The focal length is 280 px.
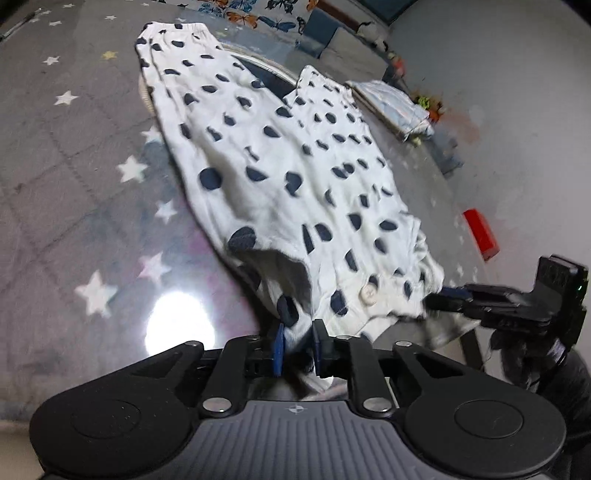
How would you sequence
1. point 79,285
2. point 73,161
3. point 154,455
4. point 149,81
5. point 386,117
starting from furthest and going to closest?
point 386,117
point 149,81
point 73,161
point 79,285
point 154,455

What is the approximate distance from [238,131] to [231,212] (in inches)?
4.01

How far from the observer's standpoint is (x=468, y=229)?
62.2 centimetres

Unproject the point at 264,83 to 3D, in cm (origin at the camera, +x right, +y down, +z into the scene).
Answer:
(-5.0, -26.2, 34.9)

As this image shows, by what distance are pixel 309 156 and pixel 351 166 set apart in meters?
0.087

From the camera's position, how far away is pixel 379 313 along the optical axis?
22.3 centimetres

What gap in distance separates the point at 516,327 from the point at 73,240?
0.381 metres

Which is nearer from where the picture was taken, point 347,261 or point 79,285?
point 79,285

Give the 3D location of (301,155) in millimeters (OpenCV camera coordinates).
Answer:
(4, -109, 274)

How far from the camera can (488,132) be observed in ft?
5.034

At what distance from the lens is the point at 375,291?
0.230 m

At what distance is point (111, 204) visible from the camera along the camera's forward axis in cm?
15.0

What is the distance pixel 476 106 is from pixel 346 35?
1.161m

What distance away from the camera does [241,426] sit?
0.054 metres

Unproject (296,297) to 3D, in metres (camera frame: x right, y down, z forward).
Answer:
(-0.001, 0.022, 0.158)

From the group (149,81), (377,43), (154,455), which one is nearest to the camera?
(154,455)

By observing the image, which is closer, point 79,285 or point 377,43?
point 79,285

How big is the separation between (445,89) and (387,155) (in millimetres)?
2125

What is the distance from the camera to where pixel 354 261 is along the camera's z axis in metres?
0.239

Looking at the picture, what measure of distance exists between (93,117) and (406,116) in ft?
2.137

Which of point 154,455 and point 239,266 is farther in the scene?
point 239,266

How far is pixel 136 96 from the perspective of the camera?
0.650 feet

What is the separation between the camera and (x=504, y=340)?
25.0 cm
